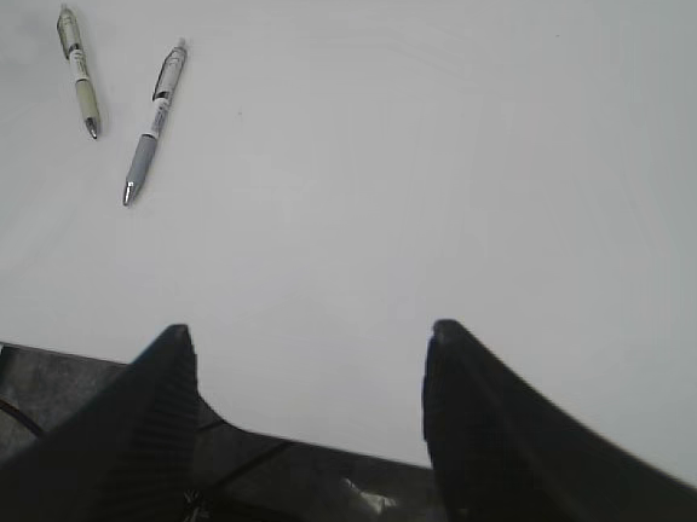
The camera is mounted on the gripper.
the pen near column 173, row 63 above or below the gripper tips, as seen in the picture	above
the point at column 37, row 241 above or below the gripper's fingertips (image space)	above
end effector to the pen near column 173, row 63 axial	0.373 m
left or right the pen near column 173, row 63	left
